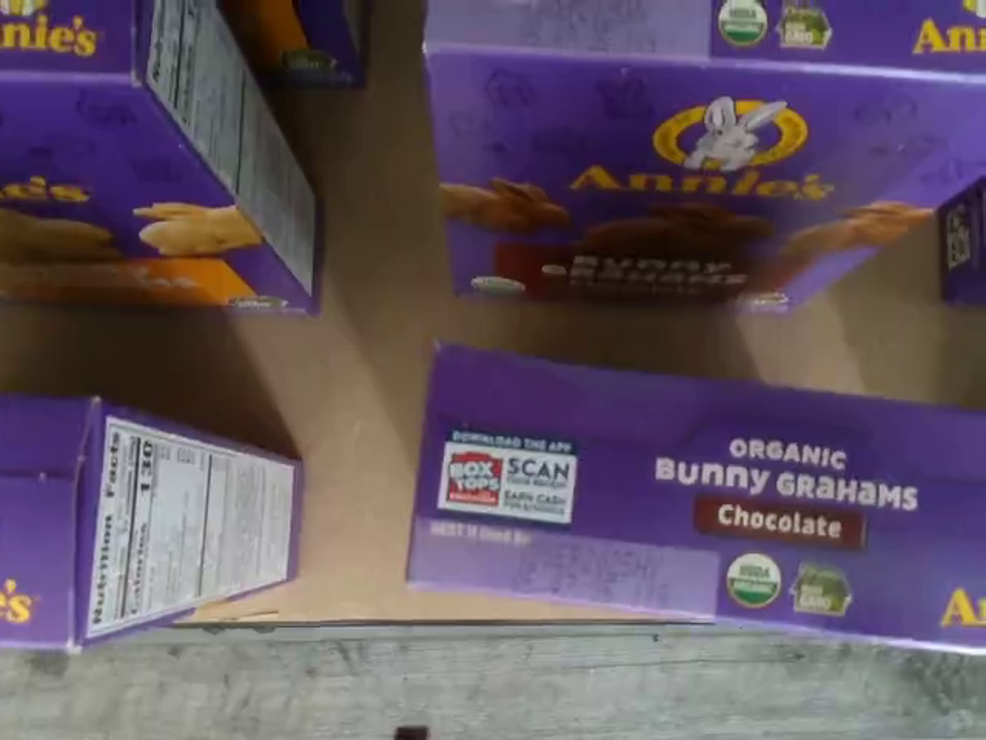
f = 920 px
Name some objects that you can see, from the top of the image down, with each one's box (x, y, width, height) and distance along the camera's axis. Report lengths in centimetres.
- purple cracker box: [425, 0, 561, 311]; 22.8 cm
- purple cracker box: [0, 0, 319, 313]; 22.3 cm
- purple cracker box: [220, 0, 151, 88]; 35.2 cm
- purple cracker box: [408, 347, 578, 305]; 17.1 cm
- purple cracker box: [0, 395, 302, 256]; 18.2 cm

